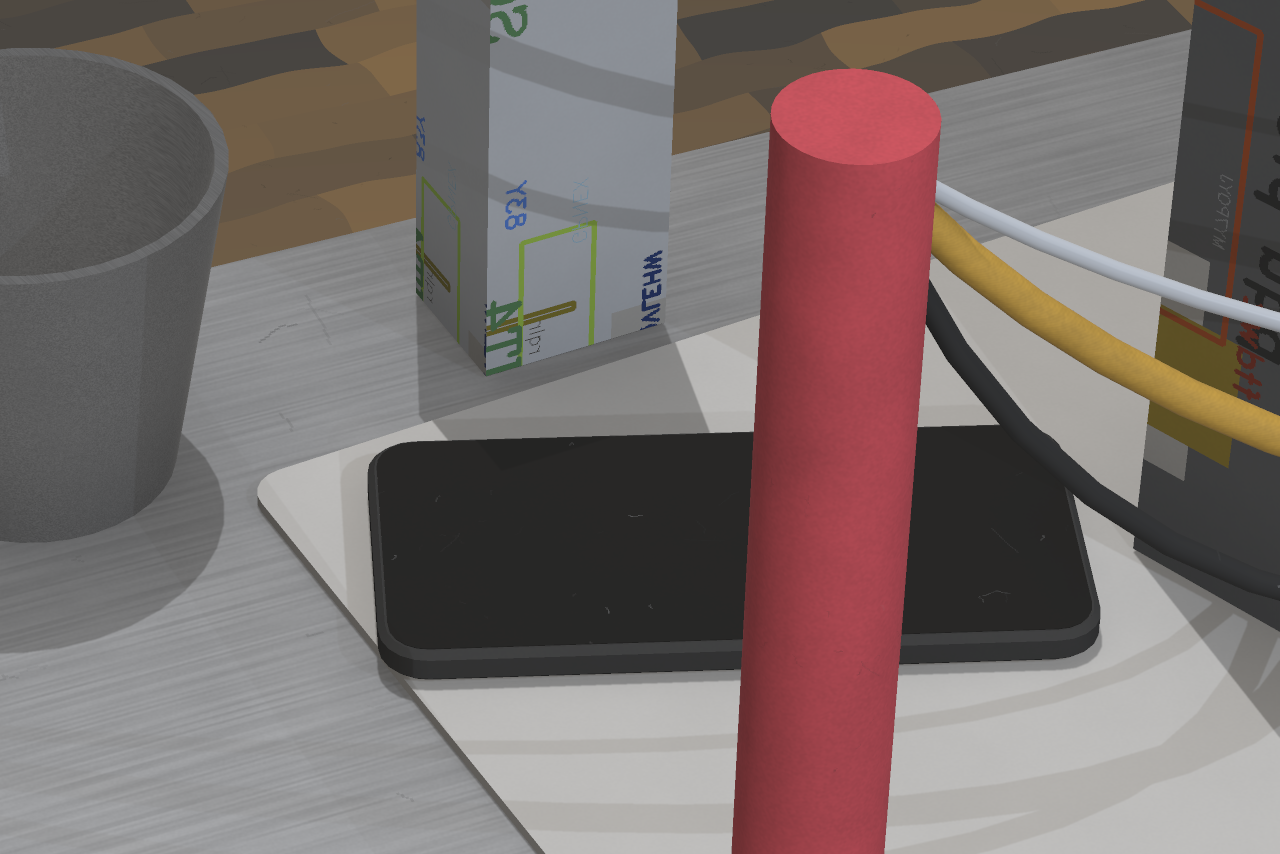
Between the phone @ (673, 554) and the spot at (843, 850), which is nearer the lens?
spot at (843, 850)

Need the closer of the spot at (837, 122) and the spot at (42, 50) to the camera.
spot at (837, 122)

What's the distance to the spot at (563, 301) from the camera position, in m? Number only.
1.178

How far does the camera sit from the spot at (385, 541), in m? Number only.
1.115

